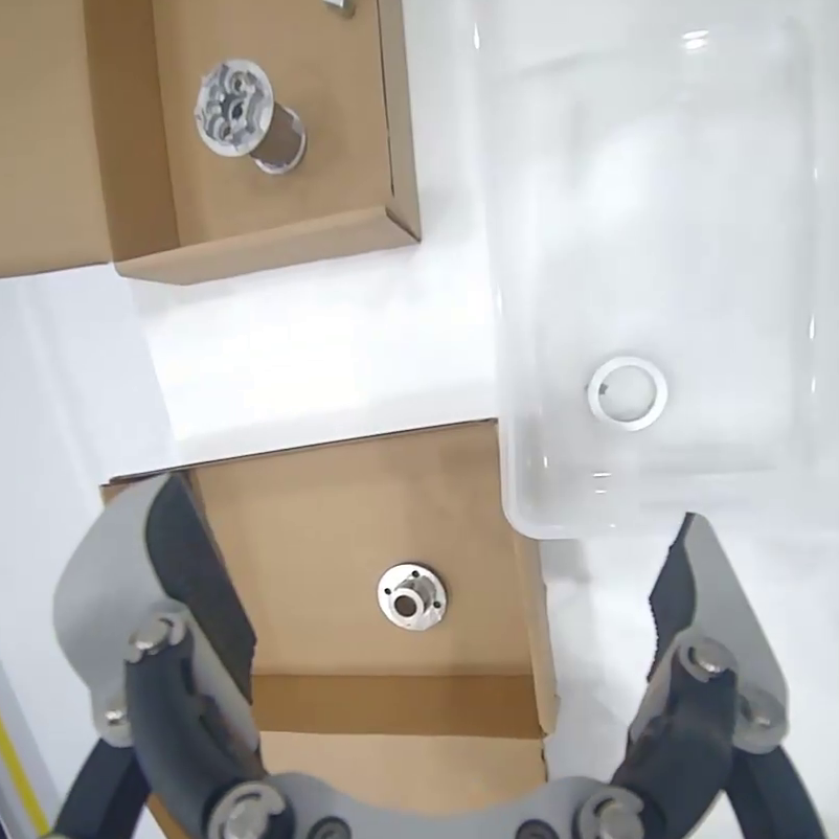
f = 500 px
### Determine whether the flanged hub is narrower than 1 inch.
No

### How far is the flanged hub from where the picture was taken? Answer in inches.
Around 15.2 inches

